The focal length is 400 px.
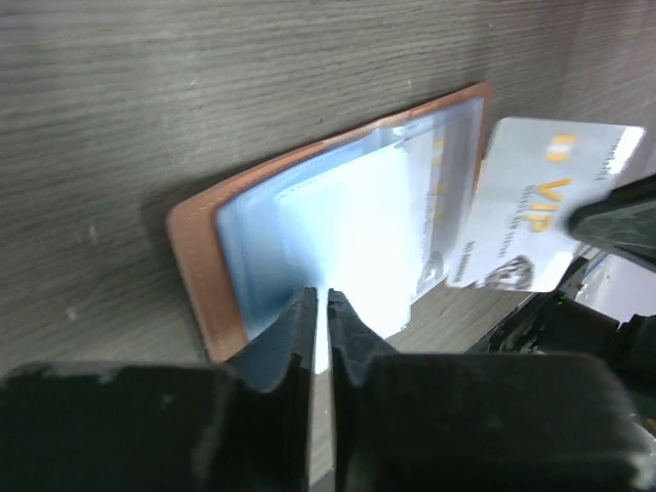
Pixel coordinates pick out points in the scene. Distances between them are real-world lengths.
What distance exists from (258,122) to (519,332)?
1.144 feet

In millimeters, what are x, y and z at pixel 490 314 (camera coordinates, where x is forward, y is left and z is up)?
(329, -132, -54)

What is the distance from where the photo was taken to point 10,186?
84mm

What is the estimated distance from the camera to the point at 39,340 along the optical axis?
0.100 m

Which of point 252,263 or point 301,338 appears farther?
point 252,263

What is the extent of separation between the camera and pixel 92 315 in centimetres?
10.7

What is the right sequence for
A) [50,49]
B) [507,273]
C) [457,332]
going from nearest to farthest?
[50,49] → [507,273] → [457,332]

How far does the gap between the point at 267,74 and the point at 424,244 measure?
116mm

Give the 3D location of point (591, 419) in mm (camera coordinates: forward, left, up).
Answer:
(31, -21, -13)

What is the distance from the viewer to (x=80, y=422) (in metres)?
0.031

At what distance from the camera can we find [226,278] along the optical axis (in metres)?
0.125

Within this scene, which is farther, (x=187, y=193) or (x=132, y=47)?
(x=187, y=193)

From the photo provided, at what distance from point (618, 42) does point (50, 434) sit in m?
0.370

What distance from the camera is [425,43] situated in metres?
0.152

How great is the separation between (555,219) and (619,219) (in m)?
0.023

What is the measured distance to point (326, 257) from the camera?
14.9cm

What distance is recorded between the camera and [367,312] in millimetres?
182
